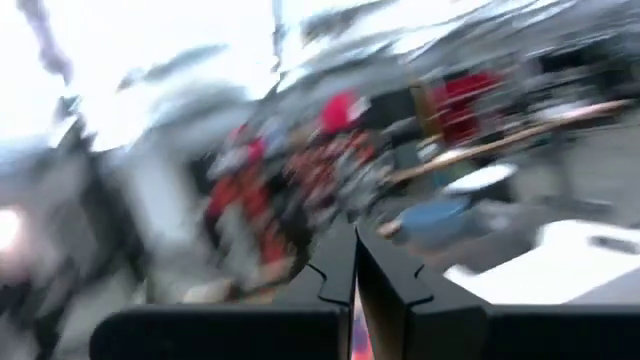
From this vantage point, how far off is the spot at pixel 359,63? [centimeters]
About 420.4 cm from the camera.
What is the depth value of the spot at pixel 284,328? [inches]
The depth is 1.4 in.
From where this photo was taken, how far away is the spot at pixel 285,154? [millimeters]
The spot at pixel 285,154 sits about 2491 mm away.
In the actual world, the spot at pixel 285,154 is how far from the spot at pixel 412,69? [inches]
Around 105.2 in.
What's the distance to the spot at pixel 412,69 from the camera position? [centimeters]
That's 429.5 cm.
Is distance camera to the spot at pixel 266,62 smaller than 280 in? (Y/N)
Y
